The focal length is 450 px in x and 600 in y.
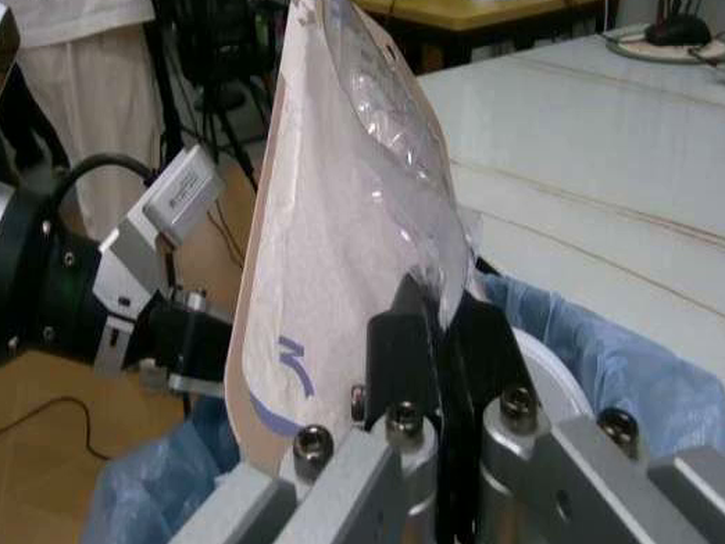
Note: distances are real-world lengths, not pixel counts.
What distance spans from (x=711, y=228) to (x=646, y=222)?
0.160 feet

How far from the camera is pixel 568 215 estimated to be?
1.285 feet

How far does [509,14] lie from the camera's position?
132.8 cm

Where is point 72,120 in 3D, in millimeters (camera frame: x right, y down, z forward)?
(-660, -260, 1051)

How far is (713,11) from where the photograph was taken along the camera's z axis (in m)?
2.161

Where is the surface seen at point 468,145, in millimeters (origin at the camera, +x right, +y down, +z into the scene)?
(127, -112, 528)

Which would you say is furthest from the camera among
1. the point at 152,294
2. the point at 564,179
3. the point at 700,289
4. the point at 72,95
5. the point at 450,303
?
the point at 72,95

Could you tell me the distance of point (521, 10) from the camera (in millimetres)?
1348

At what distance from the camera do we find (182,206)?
0.235 m

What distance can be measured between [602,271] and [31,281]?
35.4 cm

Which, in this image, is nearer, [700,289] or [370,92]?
[370,92]

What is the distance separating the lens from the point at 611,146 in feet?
1.614

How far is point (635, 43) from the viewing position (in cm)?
79.5

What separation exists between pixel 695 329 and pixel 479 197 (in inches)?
7.88

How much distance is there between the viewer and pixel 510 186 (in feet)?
1.455

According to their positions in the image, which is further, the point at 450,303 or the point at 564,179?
the point at 564,179

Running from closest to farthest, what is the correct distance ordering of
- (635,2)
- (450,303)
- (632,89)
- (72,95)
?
1. (450,303)
2. (632,89)
3. (72,95)
4. (635,2)

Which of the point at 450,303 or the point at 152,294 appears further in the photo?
the point at 152,294

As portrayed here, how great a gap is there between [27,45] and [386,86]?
3.732ft

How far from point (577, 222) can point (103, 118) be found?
1.062 m

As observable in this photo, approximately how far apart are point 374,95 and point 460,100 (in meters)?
0.518

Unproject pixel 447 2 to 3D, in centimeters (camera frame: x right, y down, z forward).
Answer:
(27.6, -64.5, 143.6)

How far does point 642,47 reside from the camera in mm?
770
